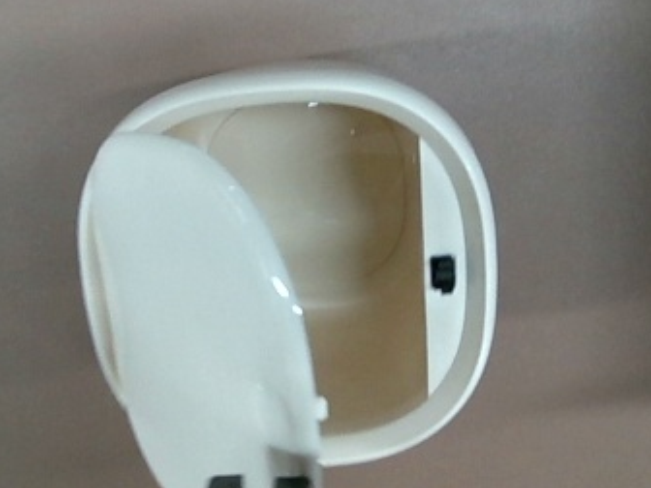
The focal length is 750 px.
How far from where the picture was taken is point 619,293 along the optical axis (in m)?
0.377

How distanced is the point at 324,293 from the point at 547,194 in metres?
0.119

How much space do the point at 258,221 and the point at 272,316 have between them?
0.076 ft

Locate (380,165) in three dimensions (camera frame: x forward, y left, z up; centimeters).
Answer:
(35.7, -2.6, 3.7)

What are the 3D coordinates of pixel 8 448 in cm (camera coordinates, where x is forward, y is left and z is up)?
(41.2, 17.7, -11.4)

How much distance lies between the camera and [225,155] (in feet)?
1.178

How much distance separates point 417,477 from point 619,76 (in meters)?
0.232

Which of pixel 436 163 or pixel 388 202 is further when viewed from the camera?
pixel 388 202

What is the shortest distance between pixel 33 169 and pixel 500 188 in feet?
0.752

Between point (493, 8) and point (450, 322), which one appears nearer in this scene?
point (450, 322)

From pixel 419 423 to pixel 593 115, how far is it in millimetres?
183

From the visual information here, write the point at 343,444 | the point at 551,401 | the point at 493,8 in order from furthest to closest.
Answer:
the point at 551,401, the point at 493,8, the point at 343,444

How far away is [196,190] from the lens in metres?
0.188

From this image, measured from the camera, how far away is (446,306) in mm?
238

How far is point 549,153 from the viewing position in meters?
0.358

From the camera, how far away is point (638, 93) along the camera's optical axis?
34.8 cm

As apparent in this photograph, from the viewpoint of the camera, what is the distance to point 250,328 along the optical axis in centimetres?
18.1

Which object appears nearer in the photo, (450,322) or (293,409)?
(293,409)

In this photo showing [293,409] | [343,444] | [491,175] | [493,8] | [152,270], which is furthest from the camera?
[491,175]

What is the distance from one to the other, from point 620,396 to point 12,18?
14.07 inches

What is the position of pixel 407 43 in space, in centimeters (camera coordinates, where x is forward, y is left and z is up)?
(34.4, -3.8, 9.2)

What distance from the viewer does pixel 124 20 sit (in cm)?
34.4

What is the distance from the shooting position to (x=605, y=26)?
0.340 meters
